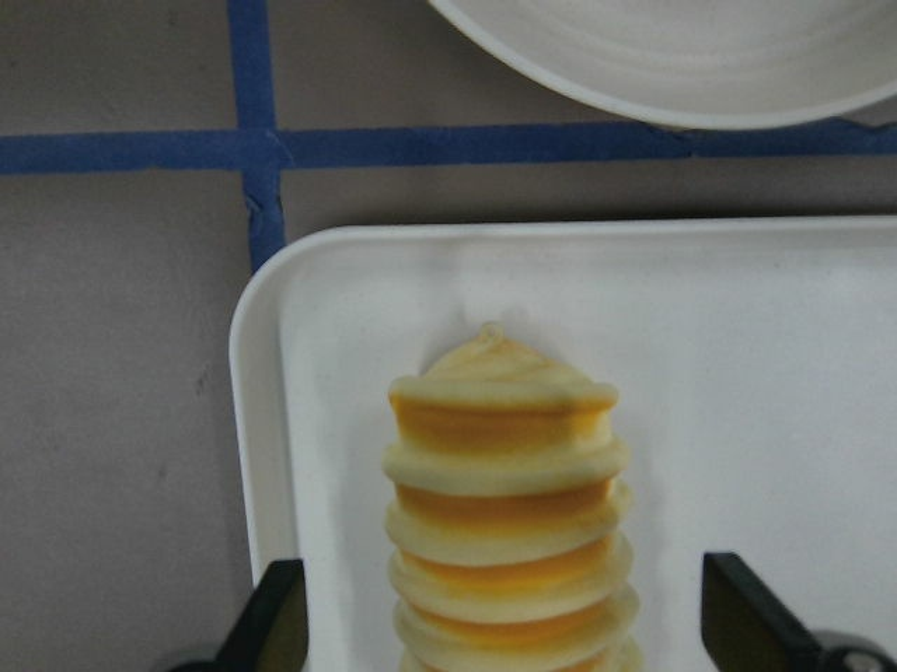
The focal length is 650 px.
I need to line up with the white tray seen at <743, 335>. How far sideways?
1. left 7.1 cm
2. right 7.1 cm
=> 2
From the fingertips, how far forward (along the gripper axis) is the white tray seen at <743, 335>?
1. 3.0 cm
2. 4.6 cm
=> 1
